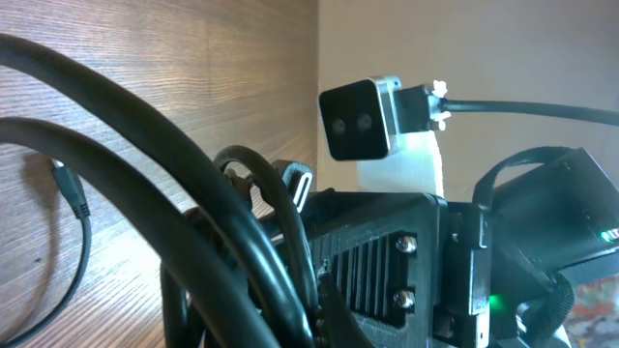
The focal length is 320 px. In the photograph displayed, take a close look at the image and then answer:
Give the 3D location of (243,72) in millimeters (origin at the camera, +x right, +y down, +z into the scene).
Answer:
(-98, -151, 460)

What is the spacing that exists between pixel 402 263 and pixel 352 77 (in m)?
0.741

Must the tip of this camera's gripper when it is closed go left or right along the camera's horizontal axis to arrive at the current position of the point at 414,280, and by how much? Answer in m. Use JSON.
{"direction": "right", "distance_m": 0.042}

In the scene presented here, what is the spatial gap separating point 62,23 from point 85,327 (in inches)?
9.50

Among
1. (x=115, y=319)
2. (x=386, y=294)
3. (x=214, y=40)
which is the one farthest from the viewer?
(x=214, y=40)

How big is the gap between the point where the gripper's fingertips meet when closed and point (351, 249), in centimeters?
3.2

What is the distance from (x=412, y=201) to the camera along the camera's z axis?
124 millimetres

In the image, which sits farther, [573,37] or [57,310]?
[573,37]

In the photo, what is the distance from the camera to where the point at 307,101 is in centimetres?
75.6

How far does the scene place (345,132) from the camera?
15.9 centimetres

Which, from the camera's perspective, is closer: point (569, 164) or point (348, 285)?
point (348, 285)

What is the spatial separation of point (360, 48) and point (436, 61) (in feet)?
0.603

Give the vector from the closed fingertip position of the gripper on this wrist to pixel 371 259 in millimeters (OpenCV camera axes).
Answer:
(25, 0, 28)

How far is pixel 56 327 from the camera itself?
0.240 metres

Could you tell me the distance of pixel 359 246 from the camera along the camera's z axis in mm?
122

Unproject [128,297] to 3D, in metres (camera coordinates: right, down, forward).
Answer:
(-0.178, 0.120, 0.303)

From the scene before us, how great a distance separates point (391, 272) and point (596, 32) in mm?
819

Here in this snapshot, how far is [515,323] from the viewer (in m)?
0.185

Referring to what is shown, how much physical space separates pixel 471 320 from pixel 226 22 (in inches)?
16.50

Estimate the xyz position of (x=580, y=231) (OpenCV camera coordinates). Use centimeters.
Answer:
(13.6, 2.9, 15.6)

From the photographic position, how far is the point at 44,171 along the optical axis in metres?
0.221

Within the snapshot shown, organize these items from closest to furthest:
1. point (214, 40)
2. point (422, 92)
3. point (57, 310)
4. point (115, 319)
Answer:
point (422, 92)
point (57, 310)
point (115, 319)
point (214, 40)

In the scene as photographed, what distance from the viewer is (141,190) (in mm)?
60

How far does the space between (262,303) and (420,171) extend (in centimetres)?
10.5

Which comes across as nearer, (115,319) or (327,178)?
(115,319)

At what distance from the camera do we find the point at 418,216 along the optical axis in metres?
0.124

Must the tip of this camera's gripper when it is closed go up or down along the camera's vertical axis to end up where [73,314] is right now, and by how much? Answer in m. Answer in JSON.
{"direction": "down", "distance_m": 0.080}
